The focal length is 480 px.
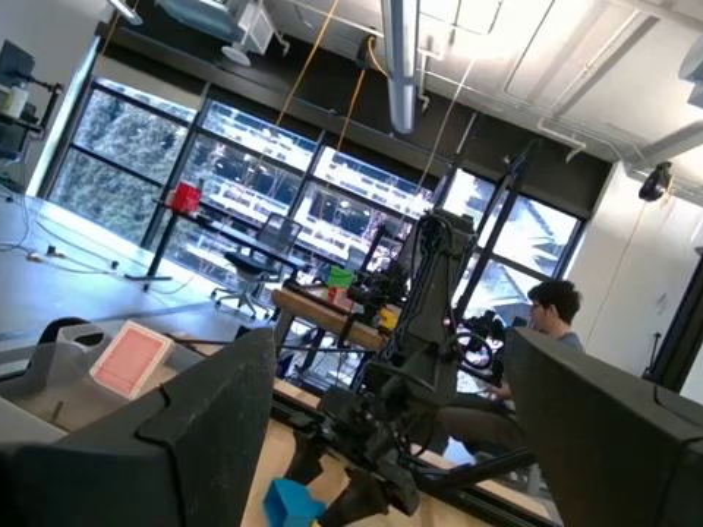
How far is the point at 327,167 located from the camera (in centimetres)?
476.8

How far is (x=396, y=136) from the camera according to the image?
4.680 metres

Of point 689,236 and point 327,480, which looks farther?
point 689,236

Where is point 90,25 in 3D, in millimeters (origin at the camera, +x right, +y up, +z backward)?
(-2711, 2468, -4910)

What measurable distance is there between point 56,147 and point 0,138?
4.176 feet

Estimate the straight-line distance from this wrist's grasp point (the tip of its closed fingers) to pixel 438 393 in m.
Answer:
0.422

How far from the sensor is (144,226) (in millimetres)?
4985

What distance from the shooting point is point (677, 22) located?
263.5 cm

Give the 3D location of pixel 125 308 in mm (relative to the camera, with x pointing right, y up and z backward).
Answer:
(-1687, -334, -3530)

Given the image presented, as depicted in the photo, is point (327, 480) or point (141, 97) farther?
point (141, 97)

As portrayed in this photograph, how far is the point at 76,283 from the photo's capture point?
3.631 meters

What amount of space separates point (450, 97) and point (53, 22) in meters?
3.905

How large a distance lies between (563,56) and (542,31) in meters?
0.283

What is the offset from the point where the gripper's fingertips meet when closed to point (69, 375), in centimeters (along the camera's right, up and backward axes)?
(-31.0, -9.9, -39.0)

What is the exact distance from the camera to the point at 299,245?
474.6 centimetres

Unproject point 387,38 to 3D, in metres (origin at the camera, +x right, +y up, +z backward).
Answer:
(0.222, 1.390, -2.935)

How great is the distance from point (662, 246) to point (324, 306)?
342.4cm

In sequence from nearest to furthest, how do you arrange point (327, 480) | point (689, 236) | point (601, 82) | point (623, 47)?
1. point (327, 480)
2. point (623, 47)
3. point (601, 82)
4. point (689, 236)

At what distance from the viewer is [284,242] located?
187.54 inches

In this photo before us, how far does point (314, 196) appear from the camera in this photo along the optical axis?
4770mm

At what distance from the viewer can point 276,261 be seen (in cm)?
464.8

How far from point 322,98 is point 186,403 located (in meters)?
5.005

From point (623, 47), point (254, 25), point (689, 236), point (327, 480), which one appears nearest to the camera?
point (327, 480)

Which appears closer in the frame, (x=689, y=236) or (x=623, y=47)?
(x=623, y=47)

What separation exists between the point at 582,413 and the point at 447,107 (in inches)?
193.13

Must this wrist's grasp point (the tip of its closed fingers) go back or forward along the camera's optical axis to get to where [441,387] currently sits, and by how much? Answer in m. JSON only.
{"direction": "forward", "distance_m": 0.401}

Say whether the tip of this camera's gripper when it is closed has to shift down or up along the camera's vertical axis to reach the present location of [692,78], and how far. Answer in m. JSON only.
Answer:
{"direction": "up", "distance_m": 1.009}
